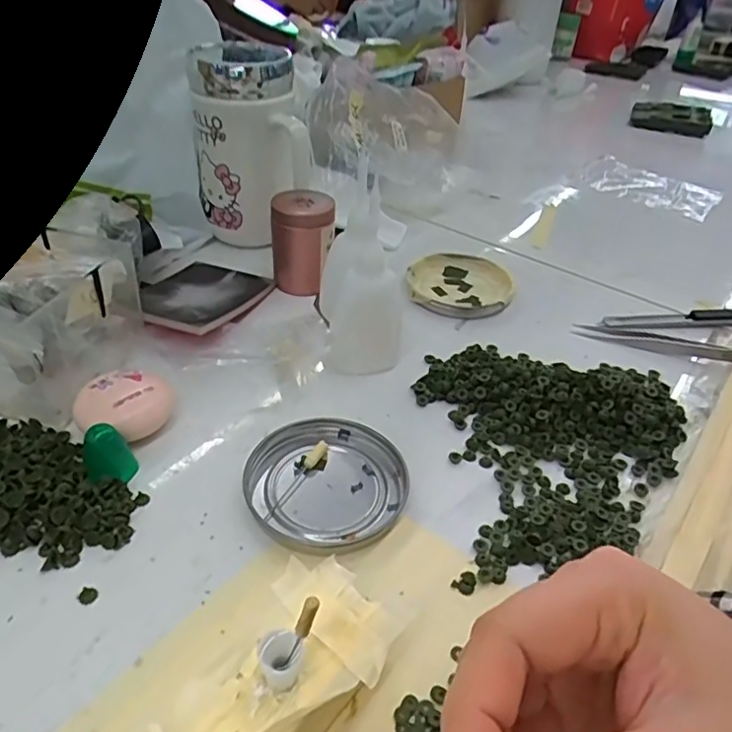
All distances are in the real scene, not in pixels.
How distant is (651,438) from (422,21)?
0.737 m

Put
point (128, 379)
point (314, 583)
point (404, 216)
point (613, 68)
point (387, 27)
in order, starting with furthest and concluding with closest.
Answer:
point (613, 68)
point (387, 27)
point (404, 216)
point (128, 379)
point (314, 583)

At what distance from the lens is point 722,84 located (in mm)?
1247

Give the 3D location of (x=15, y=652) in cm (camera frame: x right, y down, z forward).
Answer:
(-13.5, 11.0, 22.8)

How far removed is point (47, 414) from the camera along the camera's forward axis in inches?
12.54

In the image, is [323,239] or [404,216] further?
[404,216]

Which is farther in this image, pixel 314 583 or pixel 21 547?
pixel 21 547

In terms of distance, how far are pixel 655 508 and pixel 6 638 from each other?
0.296m

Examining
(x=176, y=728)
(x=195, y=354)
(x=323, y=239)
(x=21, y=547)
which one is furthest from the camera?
(x=323, y=239)

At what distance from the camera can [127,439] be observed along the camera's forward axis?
302 millimetres

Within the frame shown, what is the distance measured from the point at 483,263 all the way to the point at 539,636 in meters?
0.356

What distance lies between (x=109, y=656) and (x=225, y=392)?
151 mm

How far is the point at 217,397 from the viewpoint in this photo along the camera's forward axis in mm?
339

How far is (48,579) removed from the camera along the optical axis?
9.91 inches

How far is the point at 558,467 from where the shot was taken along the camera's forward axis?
0.317 m

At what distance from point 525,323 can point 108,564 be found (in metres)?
0.312

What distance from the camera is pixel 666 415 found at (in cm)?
34.5

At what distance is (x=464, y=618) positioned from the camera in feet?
0.820

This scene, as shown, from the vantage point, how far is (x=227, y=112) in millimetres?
419

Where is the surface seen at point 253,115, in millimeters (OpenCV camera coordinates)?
(-80, -176, 418)

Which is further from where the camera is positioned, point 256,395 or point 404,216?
point 404,216

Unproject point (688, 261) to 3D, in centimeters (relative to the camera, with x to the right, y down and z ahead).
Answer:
(34.3, -11.1, 63.1)

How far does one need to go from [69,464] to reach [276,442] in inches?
4.02
